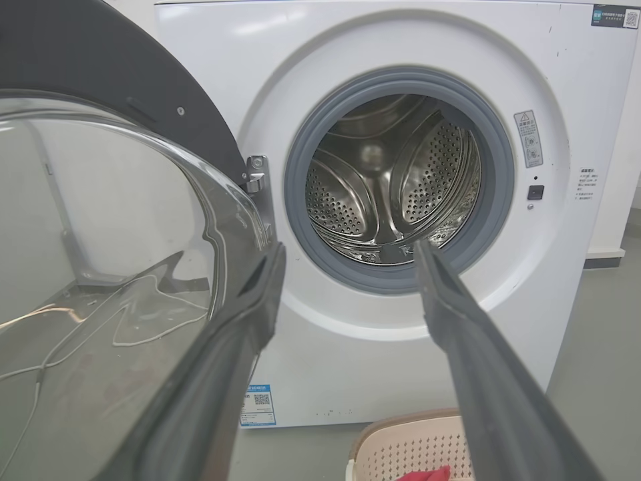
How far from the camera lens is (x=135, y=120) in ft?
0.923

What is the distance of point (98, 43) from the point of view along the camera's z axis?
0.817 feet

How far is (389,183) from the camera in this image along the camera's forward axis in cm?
85.2

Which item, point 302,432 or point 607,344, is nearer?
point 302,432

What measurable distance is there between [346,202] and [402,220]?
0.543 ft

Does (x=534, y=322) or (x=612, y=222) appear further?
(x=612, y=222)

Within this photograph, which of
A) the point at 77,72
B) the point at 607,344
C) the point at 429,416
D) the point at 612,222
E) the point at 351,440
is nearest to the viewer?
the point at 77,72

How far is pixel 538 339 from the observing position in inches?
21.45

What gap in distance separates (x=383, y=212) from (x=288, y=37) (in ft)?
1.861

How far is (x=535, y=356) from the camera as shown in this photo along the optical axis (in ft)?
1.838

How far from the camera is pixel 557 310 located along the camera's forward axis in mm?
519

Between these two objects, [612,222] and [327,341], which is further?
[612,222]

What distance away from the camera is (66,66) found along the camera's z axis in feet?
0.766

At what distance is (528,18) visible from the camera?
35.8 centimetres

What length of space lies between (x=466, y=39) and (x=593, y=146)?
9.22 inches

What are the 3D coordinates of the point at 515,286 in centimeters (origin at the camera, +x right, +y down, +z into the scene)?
(31.6, 7.6, 50.5)

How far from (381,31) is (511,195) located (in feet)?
0.963

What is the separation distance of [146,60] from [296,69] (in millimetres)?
189

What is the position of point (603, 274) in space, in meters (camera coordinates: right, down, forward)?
(1.038, 0.127, 1.084)

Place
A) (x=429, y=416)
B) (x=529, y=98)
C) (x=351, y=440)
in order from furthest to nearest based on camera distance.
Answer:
(x=351, y=440) > (x=429, y=416) > (x=529, y=98)

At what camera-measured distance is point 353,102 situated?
1.390 ft

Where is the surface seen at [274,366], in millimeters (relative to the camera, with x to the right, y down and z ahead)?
(-80, 220, 590)

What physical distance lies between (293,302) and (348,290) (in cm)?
9.2
